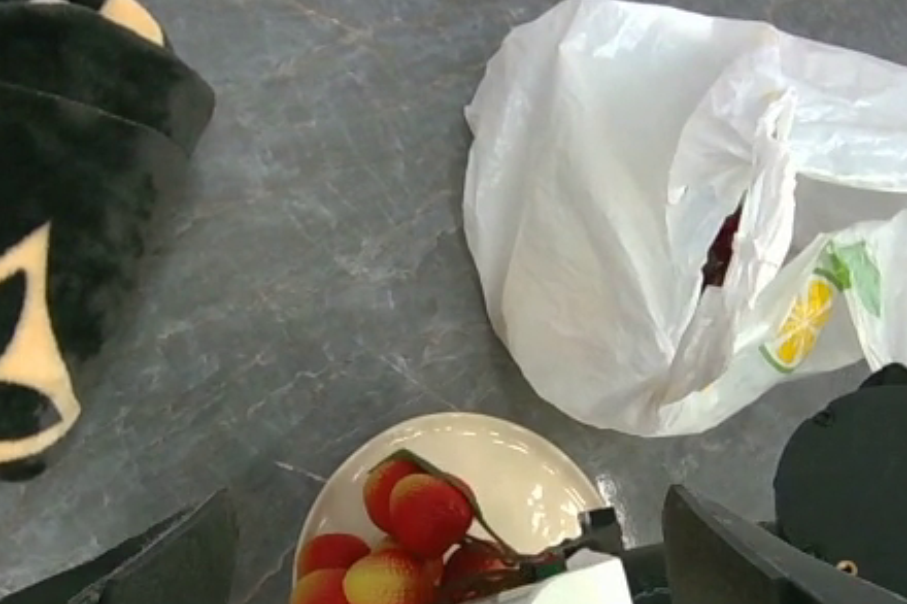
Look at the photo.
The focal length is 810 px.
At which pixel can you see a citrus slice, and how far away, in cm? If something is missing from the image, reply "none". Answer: (800, 322), 48 cm
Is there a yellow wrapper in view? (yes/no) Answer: No
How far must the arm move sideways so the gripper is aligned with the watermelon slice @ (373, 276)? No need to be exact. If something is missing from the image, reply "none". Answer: none
